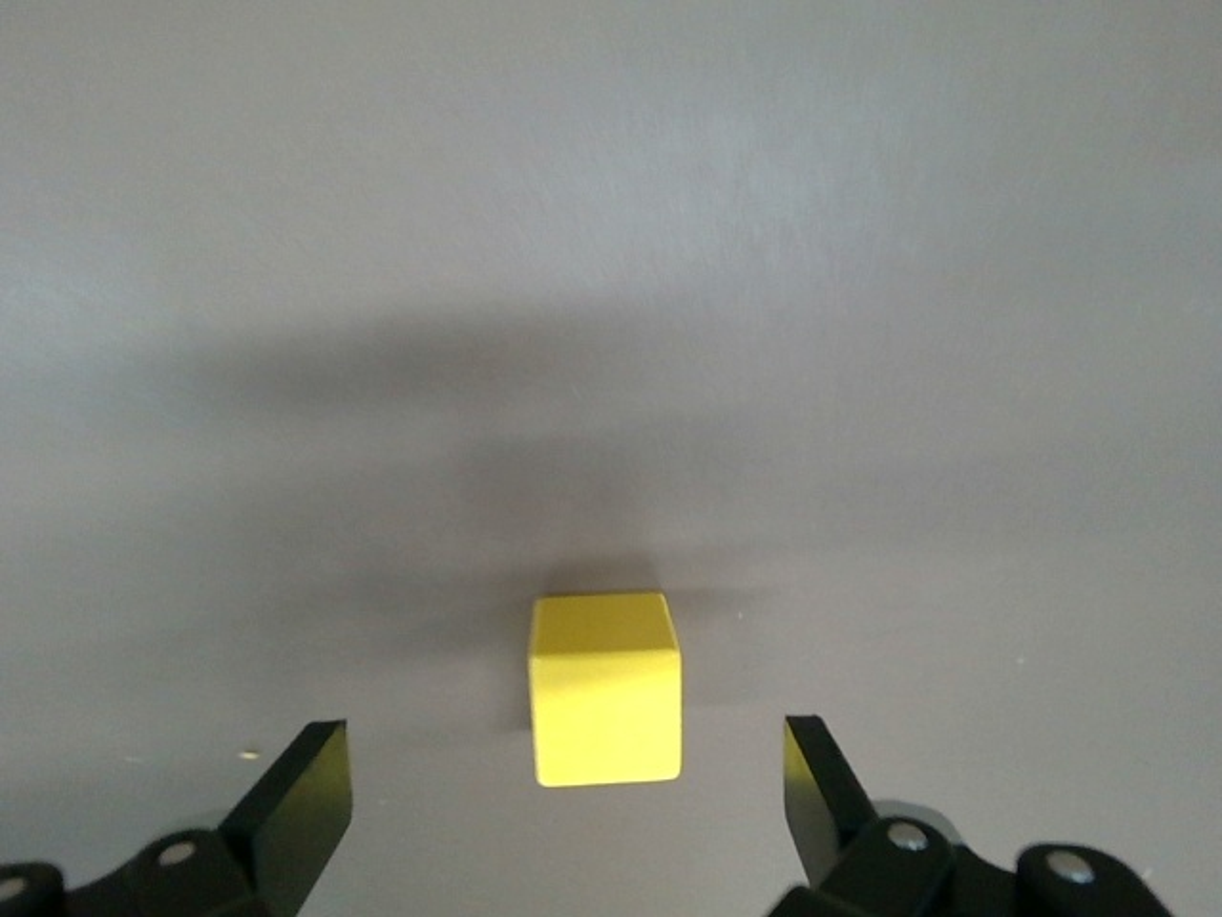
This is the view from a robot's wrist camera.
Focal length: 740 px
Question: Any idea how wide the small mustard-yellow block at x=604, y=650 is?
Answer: Approximately 1.9 in.

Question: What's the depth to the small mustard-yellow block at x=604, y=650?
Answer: 9.6 in, roughly.

